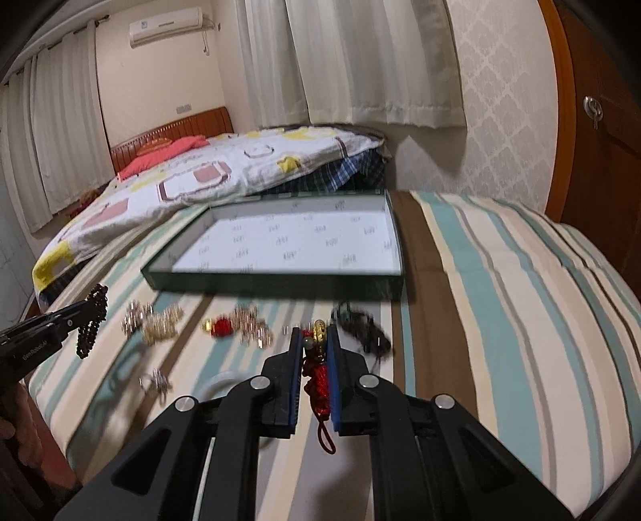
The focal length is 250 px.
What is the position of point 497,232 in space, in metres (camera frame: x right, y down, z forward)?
(0.292, -0.068, 0.304)

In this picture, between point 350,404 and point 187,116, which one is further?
point 187,116

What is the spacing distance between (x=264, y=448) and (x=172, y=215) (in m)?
0.628

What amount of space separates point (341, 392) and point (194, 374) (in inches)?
6.99

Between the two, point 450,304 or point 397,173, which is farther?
point 397,173

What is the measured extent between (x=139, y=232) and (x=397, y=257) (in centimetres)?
61.6

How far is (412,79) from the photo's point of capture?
588mm

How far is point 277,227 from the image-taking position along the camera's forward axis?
0.390 m

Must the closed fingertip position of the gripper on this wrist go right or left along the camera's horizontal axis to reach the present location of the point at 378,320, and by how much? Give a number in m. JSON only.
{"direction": "right", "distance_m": 0.059}

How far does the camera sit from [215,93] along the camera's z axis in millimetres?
2083

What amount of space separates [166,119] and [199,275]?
278.9cm

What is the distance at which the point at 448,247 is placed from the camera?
291 mm

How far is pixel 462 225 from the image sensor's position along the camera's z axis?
0.329 meters

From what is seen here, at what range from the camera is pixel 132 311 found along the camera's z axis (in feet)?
0.806

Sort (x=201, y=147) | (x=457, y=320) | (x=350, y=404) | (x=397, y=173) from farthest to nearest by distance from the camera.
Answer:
1. (x=201, y=147)
2. (x=397, y=173)
3. (x=457, y=320)
4. (x=350, y=404)

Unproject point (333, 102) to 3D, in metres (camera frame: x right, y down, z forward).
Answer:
(0.094, -0.806, 0.940)

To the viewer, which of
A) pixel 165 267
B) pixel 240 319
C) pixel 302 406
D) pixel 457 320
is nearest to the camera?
pixel 302 406

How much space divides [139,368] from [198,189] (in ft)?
2.126

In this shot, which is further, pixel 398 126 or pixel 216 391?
pixel 398 126

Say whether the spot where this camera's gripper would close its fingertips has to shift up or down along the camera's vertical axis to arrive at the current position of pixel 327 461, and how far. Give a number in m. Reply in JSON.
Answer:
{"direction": "down", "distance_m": 0.085}

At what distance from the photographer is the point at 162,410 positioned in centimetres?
16.1

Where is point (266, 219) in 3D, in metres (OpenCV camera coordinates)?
(-0.082, -0.098, 0.420)

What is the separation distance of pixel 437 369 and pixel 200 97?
3097mm

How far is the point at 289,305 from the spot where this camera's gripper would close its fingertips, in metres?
0.123

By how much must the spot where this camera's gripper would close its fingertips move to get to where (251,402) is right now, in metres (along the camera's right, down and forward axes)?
(-0.019, 0.000, -0.066)

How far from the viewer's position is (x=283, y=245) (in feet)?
1.123

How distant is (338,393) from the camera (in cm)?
7.0
